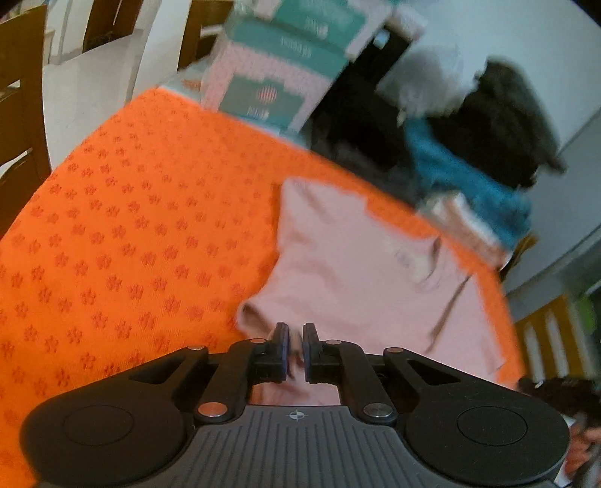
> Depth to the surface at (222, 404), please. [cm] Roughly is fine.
6 centimeters
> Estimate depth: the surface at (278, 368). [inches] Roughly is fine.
4 inches
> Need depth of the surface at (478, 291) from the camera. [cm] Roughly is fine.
40 centimeters
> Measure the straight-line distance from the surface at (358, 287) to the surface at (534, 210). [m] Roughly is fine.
1.40 meters
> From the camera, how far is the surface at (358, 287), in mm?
281 millimeters
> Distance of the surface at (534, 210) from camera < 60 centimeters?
no
